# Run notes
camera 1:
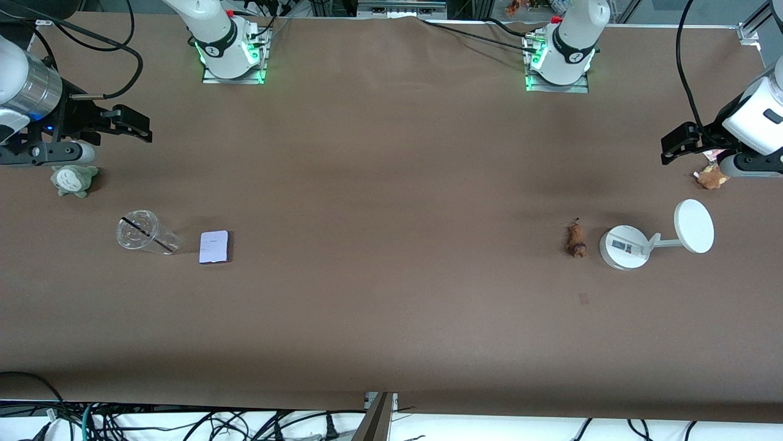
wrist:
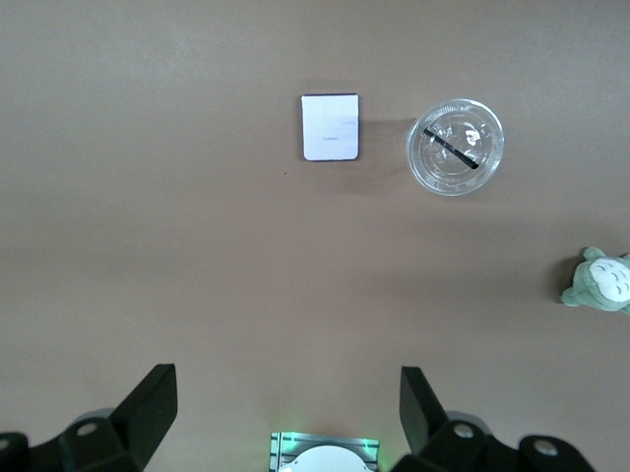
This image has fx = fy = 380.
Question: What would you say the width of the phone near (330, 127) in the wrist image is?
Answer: around 3 in

